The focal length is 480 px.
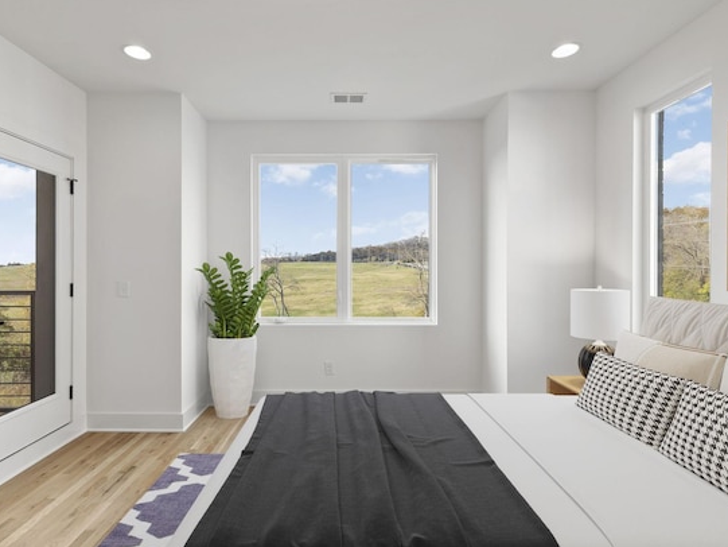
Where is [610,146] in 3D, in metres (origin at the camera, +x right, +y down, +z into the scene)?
(1.82, -0.94, 3.66)

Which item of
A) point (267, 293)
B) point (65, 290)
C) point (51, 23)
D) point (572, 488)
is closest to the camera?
point (572, 488)

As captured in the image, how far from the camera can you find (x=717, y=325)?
2192mm

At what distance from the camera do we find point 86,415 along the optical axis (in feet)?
12.0

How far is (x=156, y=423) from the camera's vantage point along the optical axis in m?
3.67

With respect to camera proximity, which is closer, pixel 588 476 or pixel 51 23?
pixel 588 476

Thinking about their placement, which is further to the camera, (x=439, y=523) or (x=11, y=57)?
(x=11, y=57)

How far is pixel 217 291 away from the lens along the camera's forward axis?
13.0ft

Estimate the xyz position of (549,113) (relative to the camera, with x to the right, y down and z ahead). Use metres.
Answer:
(1.45, -1.25, 3.85)

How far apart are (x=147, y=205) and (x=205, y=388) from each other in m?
1.72

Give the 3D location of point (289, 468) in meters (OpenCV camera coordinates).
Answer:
(-0.26, 0.67, 1.63)

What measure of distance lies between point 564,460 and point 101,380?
133 inches

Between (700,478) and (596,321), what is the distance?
1.54 meters

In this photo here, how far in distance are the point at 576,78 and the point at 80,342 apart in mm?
4223

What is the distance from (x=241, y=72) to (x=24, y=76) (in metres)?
1.37

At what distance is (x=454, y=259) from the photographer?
452cm

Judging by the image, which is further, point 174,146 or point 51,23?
point 174,146

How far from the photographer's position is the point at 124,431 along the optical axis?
3.64 m

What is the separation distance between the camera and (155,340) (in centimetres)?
368

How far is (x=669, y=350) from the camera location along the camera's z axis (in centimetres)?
221

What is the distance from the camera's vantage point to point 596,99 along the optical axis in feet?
12.7

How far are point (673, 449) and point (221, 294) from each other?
3204mm

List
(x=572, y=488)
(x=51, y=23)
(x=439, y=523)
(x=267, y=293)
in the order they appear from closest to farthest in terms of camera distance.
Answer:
(x=439, y=523), (x=572, y=488), (x=51, y=23), (x=267, y=293)
